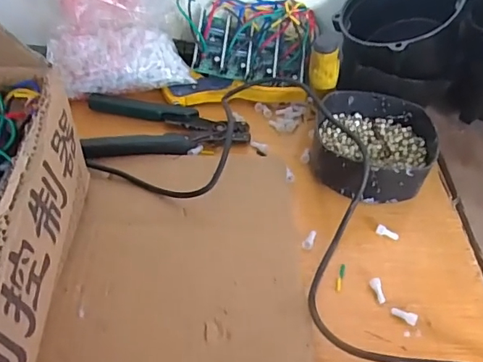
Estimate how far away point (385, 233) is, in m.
0.436
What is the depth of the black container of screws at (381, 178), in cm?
49.2
